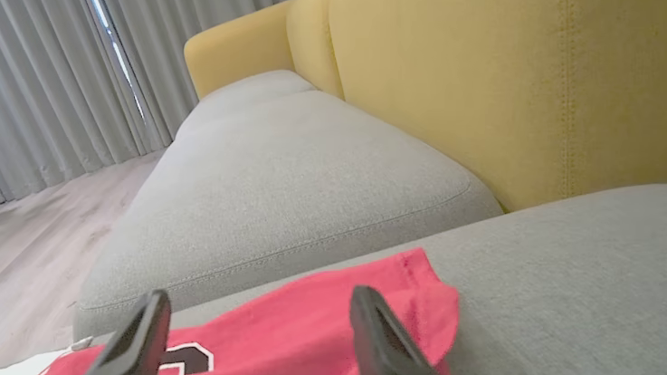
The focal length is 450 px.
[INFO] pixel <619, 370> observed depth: 8.2 inches.
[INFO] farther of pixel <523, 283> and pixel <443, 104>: Pixel <443, 104>.
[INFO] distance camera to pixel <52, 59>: 124.5 inches.
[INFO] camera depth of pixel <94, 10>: 124.6 inches.
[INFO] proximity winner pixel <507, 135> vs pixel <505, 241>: Pixel <505, 241>.
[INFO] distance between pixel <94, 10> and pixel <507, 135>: 135.4 inches.
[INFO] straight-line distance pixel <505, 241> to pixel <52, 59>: 145.6 inches.
